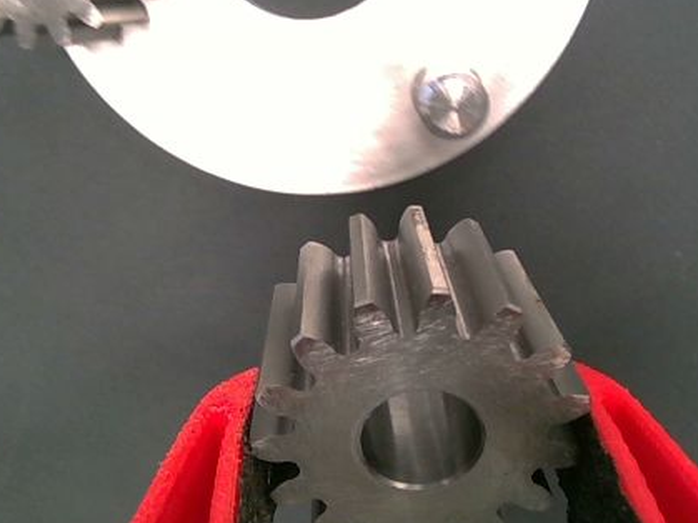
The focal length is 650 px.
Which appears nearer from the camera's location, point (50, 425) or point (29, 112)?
point (29, 112)

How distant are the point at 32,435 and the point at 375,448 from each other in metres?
0.168

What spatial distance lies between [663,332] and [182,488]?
15.2 centimetres

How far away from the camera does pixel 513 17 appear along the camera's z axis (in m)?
0.145

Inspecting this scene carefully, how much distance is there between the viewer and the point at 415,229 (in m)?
0.086

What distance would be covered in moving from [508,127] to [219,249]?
0.278 ft

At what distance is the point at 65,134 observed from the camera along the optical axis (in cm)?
17.0

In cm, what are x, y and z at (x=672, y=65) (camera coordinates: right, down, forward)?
(7.9, -4.8, 15.3)

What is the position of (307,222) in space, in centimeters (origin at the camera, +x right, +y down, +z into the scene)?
(-1.1, -1.1, 17.5)

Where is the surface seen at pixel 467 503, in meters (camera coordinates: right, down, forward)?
(0.015, 0.032, 0.085)

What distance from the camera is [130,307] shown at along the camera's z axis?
0.623ft

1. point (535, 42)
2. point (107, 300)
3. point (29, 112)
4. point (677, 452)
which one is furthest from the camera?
point (107, 300)

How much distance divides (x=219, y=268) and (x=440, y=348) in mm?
119

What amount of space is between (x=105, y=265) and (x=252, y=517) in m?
0.128

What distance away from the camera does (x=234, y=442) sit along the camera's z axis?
0.253 ft

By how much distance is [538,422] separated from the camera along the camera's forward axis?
3.10 inches

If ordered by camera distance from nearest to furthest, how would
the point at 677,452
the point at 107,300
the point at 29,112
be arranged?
1. the point at 677,452
2. the point at 29,112
3. the point at 107,300

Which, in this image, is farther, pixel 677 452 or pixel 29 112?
pixel 29 112

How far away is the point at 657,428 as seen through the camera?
75 millimetres

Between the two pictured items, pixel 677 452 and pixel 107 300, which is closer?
pixel 677 452

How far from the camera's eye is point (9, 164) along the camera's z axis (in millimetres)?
175

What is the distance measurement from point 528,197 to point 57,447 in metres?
0.169

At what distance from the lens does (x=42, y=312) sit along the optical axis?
193 mm
